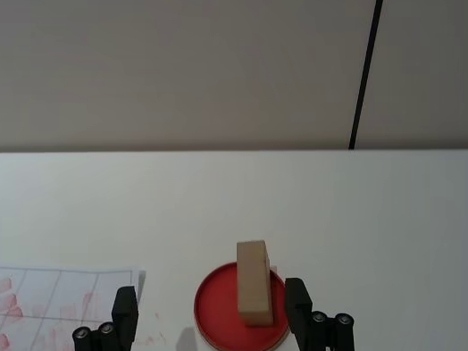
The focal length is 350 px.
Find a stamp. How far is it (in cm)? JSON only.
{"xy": [253, 282], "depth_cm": 23.2}
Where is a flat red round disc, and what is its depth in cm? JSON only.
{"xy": [220, 312], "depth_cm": 25.5}
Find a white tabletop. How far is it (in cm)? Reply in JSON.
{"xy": [417, 246], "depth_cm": 26.6}
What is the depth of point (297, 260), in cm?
27.6
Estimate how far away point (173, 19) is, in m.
0.28
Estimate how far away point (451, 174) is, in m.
0.30
